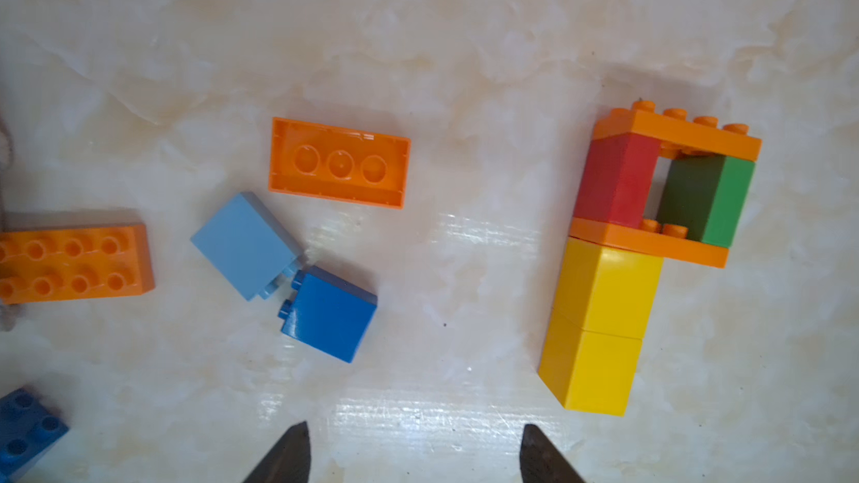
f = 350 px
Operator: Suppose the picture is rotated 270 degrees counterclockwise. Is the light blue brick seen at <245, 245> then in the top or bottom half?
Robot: Top.
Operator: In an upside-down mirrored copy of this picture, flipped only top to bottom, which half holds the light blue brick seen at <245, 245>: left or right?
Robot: Left.
